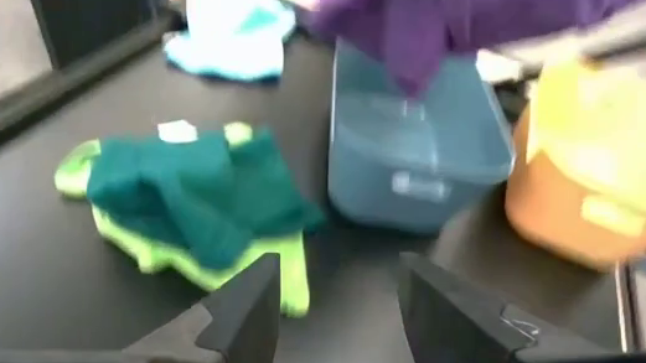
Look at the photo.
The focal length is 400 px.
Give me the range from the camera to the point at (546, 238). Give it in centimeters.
Approx. 49 cm.
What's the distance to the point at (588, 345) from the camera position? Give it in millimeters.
Approx. 64 mm.
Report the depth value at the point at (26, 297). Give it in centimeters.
Approx. 33 cm.
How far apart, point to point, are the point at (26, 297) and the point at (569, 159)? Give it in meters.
Approx. 0.73 m.
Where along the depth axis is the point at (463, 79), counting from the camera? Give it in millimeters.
Approx. 548 mm.
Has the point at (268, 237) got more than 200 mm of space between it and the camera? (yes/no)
Yes.
